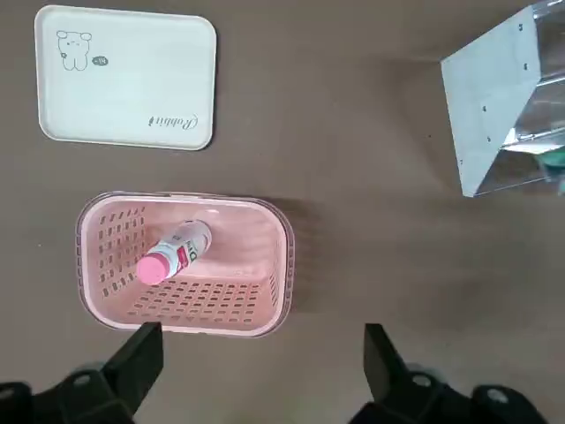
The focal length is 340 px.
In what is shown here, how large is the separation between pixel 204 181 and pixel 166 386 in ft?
1.394

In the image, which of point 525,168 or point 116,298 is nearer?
point 116,298

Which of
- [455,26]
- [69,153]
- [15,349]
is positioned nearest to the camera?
[455,26]

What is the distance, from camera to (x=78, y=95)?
0.600m

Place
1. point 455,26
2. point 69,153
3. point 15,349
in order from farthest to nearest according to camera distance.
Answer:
1. point 15,349
2. point 69,153
3. point 455,26

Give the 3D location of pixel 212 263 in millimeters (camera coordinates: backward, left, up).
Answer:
(-644, 135, -88)

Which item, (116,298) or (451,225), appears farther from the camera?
(451,225)

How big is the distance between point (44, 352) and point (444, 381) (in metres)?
0.805

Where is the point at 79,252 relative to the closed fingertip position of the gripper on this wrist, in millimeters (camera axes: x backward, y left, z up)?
(-313, 275, 2)

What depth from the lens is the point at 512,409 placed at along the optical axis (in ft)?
0.275

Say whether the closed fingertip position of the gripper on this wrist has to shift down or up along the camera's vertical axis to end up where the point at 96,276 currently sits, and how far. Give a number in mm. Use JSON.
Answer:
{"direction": "down", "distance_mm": 36}

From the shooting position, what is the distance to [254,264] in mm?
643

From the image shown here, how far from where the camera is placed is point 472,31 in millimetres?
576

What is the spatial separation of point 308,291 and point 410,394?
0.572 m

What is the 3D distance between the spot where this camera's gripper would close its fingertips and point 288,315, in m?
0.525

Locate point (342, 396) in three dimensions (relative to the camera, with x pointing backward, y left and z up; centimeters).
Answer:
(-68.8, -11.7, -36.2)

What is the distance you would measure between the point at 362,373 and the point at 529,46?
1.956 ft

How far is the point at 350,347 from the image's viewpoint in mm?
671

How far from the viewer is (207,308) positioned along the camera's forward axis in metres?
0.548

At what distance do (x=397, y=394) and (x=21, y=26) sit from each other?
2.575 feet

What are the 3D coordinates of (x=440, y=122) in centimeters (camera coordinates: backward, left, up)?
(-60.0, -27.5, 16.7)

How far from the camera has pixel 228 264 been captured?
0.644 meters

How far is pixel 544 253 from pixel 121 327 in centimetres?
74.1

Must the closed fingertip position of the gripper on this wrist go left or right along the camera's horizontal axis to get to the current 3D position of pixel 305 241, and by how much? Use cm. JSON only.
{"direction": "right", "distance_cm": 4.9}

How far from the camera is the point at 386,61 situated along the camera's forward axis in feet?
1.922

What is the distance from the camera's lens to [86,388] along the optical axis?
9.3 cm

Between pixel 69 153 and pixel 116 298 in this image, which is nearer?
pixel 116 298
